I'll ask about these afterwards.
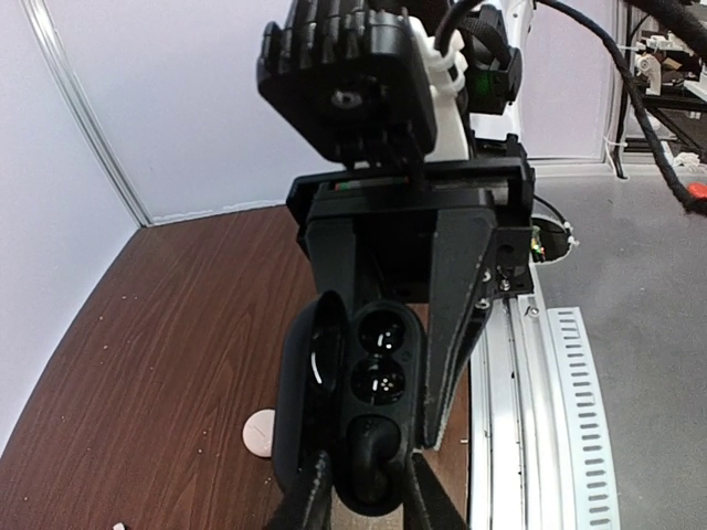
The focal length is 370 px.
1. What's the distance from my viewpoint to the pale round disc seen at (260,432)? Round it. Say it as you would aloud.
thirty-three centimetres
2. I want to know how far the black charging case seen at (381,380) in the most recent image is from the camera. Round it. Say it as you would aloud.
eleven centimetres
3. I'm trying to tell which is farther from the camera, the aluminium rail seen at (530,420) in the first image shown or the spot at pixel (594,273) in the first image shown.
the spot at pixel (594,273) in the first image shown
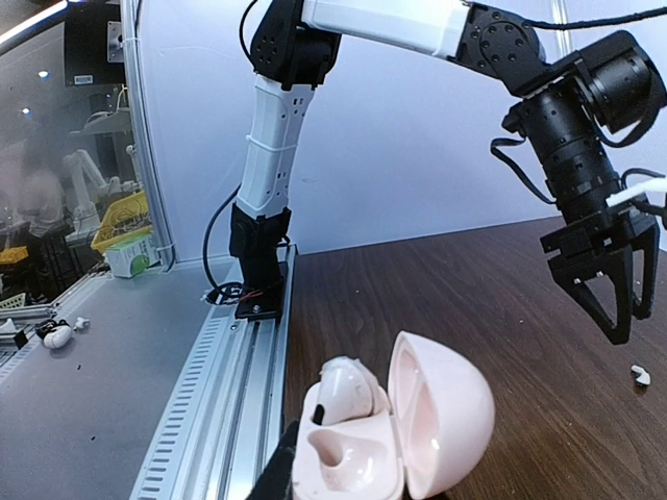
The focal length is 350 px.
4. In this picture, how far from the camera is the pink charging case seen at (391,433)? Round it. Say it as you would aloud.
seven centimetres
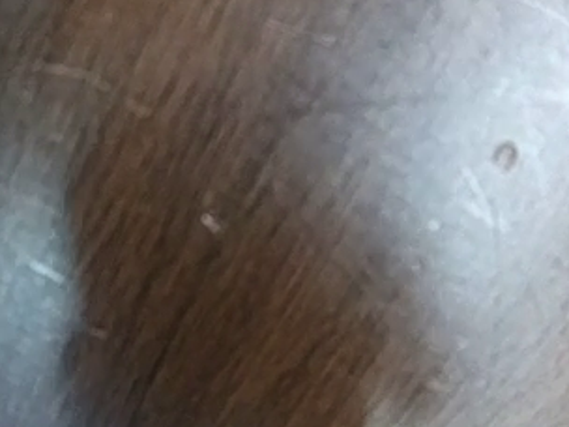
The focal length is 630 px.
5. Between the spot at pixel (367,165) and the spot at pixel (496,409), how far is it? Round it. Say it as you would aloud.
four centimetres
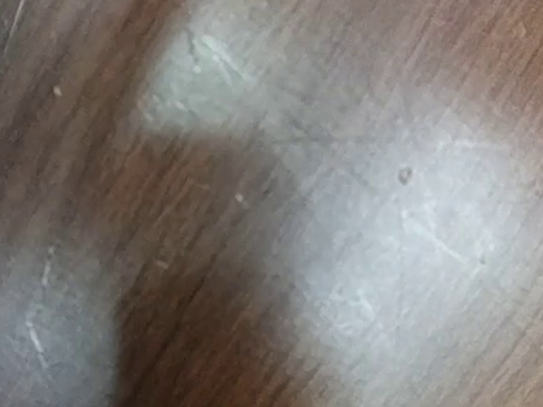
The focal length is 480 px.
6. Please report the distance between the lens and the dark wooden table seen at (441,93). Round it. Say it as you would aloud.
nine centimetres
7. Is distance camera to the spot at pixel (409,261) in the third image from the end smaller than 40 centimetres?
no
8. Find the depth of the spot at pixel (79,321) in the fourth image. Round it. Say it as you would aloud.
eight centimetres
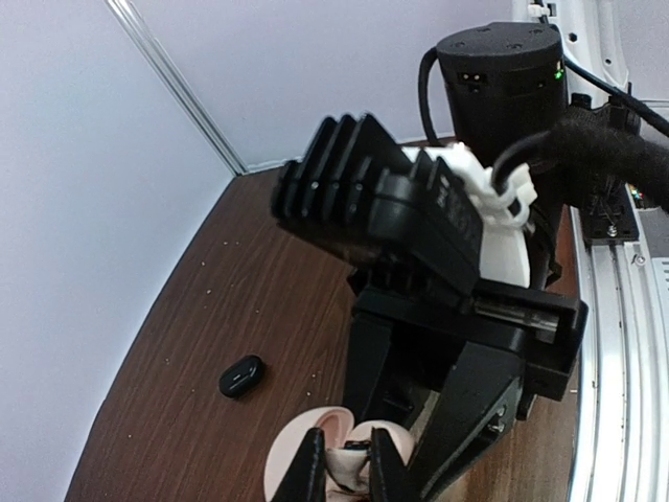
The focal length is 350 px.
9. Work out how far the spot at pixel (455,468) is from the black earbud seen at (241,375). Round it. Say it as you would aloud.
thirty-three centimetres
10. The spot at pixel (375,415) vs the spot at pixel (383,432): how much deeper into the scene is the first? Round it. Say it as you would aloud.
three centimetres
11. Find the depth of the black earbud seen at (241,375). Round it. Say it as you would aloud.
forty centimetres
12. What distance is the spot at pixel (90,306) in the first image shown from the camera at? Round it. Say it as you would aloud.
fifty-nine centimetres
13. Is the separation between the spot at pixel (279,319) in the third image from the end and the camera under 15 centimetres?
yes
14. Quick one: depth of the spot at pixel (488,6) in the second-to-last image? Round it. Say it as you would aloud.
nine centimetres
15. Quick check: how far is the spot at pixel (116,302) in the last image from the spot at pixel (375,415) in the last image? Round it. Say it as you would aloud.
sixty-five centimetres
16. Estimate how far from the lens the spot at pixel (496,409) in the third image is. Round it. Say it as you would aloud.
eight centimetres
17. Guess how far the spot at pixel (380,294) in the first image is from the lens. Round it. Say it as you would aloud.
fifteen centimetres
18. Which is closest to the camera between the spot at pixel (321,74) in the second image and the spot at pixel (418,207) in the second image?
the spot at pixel (321,74) in the second image
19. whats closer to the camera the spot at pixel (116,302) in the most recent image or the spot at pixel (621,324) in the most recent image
the spot at pixel (621,324) in the most recent image
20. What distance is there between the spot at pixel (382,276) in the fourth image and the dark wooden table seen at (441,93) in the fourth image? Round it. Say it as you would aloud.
four centimetres
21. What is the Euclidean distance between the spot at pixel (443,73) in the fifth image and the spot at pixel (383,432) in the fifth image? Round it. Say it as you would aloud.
fourteen centimetres
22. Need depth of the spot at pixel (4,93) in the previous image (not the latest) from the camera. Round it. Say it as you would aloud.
eight centimetres
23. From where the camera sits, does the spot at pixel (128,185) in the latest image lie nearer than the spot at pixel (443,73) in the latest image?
no
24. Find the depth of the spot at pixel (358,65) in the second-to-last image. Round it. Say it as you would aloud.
nine centimetres
